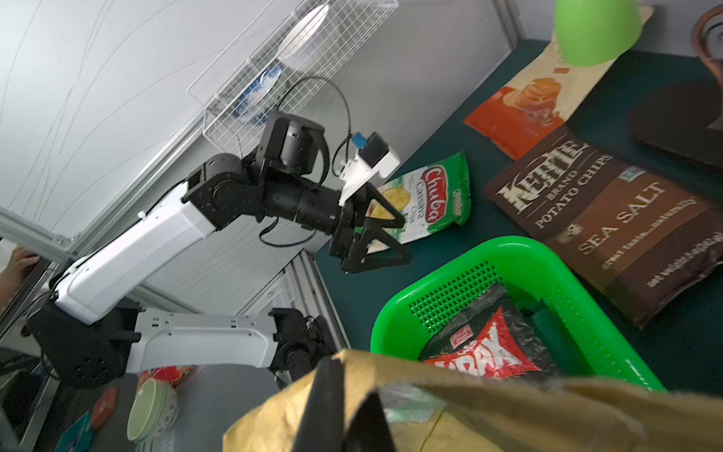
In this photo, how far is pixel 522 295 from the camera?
0.50 metres

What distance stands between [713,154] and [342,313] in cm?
59.7

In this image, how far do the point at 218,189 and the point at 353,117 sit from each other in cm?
44.6

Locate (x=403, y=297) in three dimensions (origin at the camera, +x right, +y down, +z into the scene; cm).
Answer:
(6.0, 9.6, 50.6)

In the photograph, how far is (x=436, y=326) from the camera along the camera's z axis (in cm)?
53.4

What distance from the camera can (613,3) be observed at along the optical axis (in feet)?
1.20

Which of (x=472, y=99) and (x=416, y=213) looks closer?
(x=416, y=213)

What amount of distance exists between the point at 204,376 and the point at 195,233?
0.60 m

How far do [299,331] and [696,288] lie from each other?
502 mm

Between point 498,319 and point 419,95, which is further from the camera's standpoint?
point 419,95

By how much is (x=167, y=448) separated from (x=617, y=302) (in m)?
0.91

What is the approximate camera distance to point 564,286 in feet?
1.31

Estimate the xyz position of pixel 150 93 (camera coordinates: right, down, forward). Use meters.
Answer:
(-0.380, -0.222, 0.549)

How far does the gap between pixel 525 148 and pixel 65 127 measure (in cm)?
81.4

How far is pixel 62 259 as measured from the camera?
2.027ft

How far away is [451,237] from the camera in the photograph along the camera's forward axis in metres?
0.64

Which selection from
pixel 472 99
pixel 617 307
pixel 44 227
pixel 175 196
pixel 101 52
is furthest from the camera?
pixel 472 99

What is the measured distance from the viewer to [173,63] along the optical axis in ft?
1.77

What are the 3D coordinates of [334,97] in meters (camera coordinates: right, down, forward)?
(-0.059, -0.264, 0.703)

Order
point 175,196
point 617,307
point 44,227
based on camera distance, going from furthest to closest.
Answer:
1. point 44,227
2. point 617,307
3. point 175,196

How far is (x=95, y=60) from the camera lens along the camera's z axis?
494 millimetres

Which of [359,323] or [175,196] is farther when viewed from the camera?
[359,323]

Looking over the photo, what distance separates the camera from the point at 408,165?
82.7 centimetres
